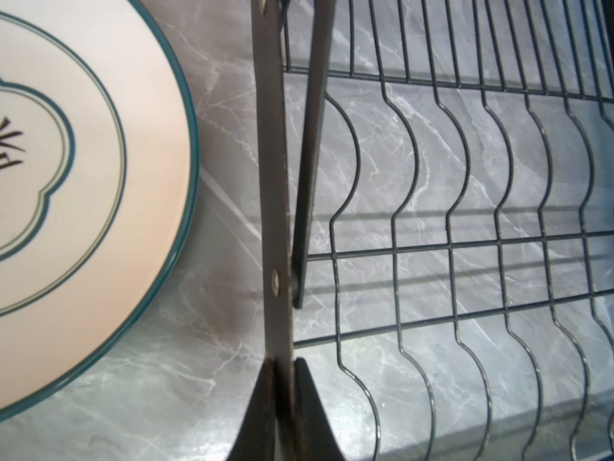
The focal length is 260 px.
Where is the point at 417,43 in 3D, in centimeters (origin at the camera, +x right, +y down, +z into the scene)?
(7.3, -11.7, 17.7)

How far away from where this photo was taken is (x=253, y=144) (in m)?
0.14

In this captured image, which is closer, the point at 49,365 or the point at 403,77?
the point at 49,365

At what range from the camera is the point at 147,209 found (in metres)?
0.12

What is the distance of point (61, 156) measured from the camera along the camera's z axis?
11.2 centimetres

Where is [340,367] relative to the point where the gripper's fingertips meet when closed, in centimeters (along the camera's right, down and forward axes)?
(2.6, 2.4, 5.4)

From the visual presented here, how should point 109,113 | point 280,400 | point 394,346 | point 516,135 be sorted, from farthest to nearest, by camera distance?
point 516,135
point 394,346
point 109,113
point 280,400

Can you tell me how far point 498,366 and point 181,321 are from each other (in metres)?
0.20

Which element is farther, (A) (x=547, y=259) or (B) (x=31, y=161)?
(A) (x=547, y=259)

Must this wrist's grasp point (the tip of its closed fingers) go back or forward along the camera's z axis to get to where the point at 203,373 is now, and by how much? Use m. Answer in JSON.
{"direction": "forward", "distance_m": 0.032}

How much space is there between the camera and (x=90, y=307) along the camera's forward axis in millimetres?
105

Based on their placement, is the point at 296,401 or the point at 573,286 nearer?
the point at 296,401

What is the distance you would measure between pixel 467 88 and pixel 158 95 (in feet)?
0.65

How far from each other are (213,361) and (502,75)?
26.1 centimetres

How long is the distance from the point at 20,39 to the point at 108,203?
3.19 inches

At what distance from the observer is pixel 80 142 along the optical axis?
115mm

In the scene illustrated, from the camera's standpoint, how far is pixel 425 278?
168 mm

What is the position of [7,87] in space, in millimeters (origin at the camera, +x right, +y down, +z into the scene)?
(-139, -62, 107)

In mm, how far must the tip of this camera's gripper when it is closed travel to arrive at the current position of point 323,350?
56

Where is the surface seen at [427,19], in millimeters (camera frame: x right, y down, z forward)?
(81, -134, 180)

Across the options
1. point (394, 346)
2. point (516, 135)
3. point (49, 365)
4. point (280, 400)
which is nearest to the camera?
point (280, 400)

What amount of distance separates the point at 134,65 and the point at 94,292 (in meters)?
0.10

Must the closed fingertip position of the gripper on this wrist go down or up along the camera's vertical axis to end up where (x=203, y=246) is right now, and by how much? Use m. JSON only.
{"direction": "up", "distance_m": 0.041}

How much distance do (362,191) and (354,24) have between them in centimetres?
10.1

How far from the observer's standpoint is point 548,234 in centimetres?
20.1

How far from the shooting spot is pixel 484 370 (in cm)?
17.8

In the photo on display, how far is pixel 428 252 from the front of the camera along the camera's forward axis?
169 mm
